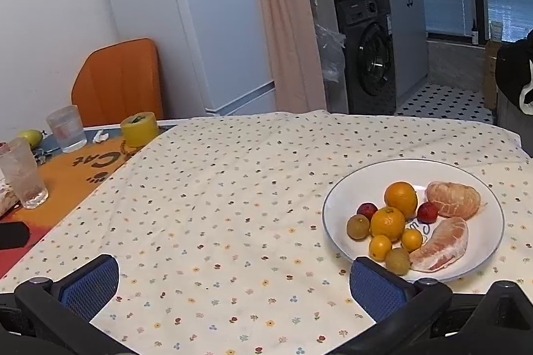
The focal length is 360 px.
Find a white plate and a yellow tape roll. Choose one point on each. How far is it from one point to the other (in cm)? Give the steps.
White plate: at (363, 185), depth ≈ 42.6 cm
Yellow tape roll: at (139, 129), depth ≈ 74.1 cm
Difference across the image ≈ 37.3 cm
Depth difference = 74.1 - 42.6 = 31.5 cm
Distance = √(difference across the image² + depth difference²) = √(37.3² + 31.5²) = 48.8 cm
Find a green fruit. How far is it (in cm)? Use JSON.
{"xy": [398, 259], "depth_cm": 31.4}
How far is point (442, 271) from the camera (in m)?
0.304
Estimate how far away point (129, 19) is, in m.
1.339
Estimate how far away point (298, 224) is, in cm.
43.1
